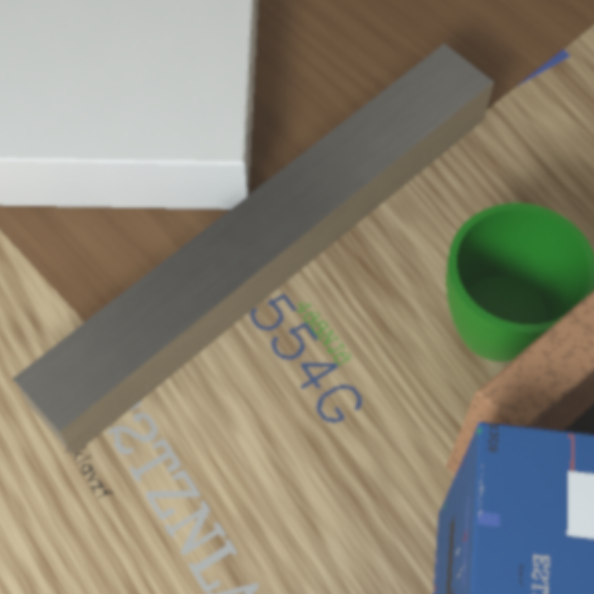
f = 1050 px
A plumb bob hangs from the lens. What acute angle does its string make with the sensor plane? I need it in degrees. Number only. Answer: 62
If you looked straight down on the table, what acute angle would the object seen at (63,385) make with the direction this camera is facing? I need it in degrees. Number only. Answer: 47
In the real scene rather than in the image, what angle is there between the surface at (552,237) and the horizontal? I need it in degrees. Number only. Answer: 85
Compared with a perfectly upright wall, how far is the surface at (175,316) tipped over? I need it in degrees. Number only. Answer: 90
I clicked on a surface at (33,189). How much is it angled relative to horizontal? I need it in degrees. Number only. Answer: 90
